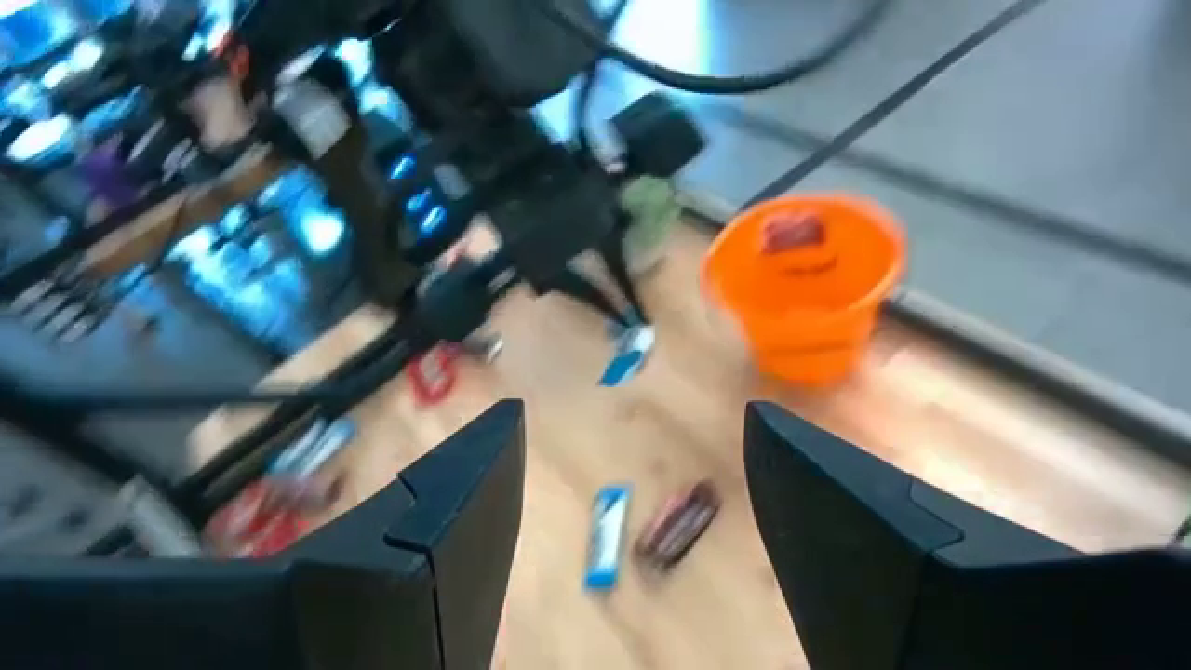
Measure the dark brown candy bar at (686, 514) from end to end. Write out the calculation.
Physical span ≈ 8.9 cm
Edge pixels: (648, 563), (711, 484)
Span in pixels = √((711 − 648)² + (563 − 484)²) = 101 px
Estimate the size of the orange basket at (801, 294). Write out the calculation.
Physical span ≈ 17.7 cm
Edge pixels: (756, 362), (839, 193)
Span in pixels = √((839 − 756)² + (362 − 193)²) = 188 px
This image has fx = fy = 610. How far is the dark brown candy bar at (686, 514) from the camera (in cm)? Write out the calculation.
Depth = focal length × physical span / span in pixels = 610 × 8.9 / 101 = 53.8 cm
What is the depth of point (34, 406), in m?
0.584
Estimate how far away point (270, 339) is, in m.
1.796
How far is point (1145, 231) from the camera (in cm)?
153.8
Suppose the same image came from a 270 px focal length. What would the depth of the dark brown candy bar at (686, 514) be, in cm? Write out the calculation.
Depth = focal length × physical span / span in pixels = 270 × 8.9 / 101 = 23.8 cm
